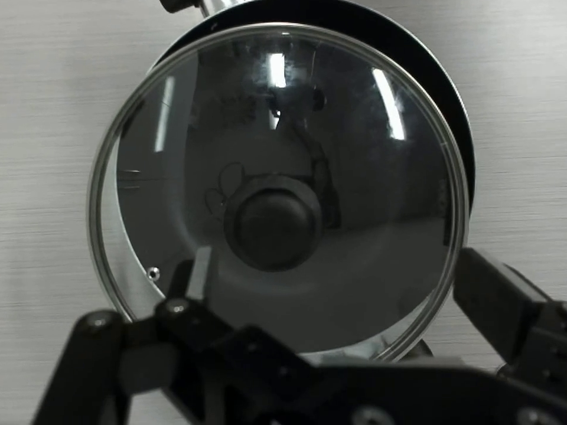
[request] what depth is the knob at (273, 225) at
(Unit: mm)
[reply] I'd estimate 240 mm.
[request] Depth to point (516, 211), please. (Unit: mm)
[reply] Roughly 414 mm.
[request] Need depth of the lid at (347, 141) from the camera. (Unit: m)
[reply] The lid at (347, 141) sits about 0.28 m away.
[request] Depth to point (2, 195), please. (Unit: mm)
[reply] Around 381 mm.
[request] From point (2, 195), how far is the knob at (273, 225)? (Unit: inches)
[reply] Just about 11 in.
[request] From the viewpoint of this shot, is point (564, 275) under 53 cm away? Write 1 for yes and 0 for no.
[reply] 1
